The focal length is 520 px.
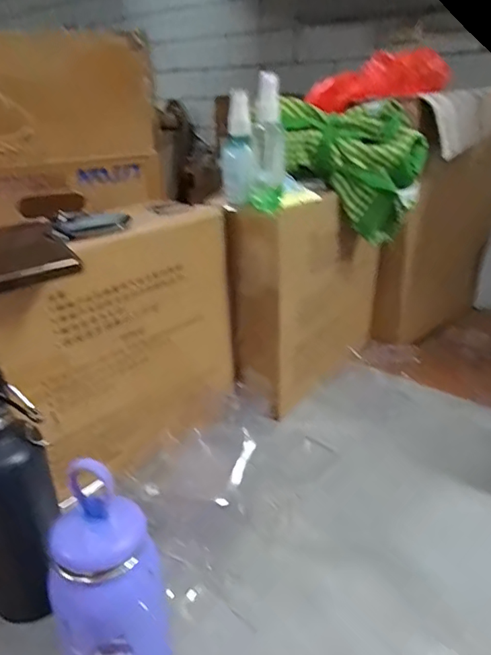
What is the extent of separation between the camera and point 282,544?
1.626ft

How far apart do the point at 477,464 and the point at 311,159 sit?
42.7 cm

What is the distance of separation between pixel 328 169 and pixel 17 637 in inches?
23.61

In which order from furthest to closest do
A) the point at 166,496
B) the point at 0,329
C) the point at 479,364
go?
the point at 479,364 → the point at 166,496 → the point at 0,329

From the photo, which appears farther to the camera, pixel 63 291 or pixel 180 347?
pixel 180 347

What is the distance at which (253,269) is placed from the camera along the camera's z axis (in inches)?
24.69

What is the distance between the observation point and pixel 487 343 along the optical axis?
86.4 cm

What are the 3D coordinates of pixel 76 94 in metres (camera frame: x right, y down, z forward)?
(-0.220, -0.303, 0.675)

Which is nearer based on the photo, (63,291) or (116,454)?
(63,291)

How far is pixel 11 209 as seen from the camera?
0.70m

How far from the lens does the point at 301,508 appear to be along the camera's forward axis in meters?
0.54

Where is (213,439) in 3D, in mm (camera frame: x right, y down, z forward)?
(-34, 119, 548)

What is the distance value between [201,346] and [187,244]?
0.423ft

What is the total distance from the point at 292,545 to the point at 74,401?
25.8 cm

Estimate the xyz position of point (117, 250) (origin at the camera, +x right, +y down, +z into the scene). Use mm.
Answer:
(-127, -76, 512)

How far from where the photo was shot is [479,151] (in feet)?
2.84

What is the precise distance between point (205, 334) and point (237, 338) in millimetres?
71

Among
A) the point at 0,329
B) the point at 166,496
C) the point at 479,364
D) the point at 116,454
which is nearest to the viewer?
the point at 0,329

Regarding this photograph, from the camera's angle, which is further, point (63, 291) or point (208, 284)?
point (208, 284)

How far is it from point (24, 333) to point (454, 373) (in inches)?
25.77

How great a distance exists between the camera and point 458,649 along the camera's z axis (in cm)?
40.6

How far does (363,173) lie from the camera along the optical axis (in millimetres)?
651

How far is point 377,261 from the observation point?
2.677 feet
